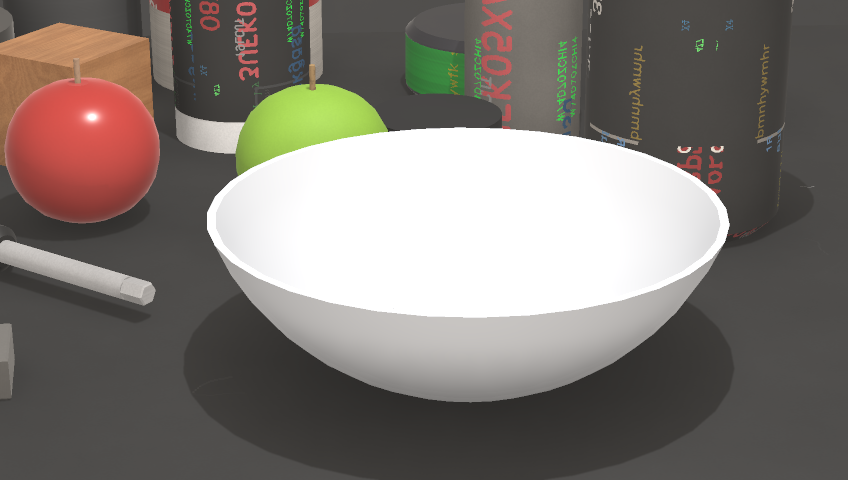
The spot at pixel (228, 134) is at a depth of 85.6cm.
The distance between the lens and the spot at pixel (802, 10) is 140.3cm.
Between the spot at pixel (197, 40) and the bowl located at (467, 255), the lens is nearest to the bowl located at (467, 255).
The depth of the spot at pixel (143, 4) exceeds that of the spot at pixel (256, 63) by 53.2cm.
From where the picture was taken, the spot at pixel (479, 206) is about 72.1cm away.
